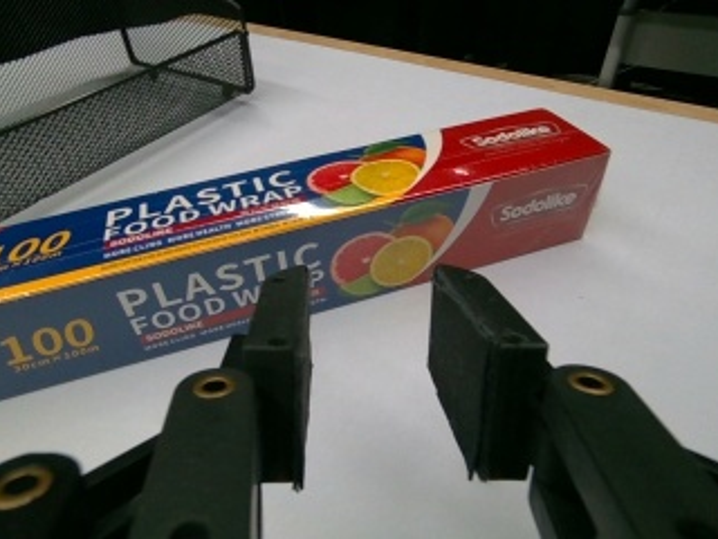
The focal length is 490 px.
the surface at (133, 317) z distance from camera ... 20.1 centimeters
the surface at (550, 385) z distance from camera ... 7.1 centimeters
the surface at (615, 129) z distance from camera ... 36.2 centimeters
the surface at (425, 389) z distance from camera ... 20.7 centimeters
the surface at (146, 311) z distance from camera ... 20.1 centimeters
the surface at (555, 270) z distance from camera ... 25.7 centimeters
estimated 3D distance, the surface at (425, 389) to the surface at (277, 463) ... 13.9 centimeters
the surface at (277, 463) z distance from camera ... 7.6 centimeters
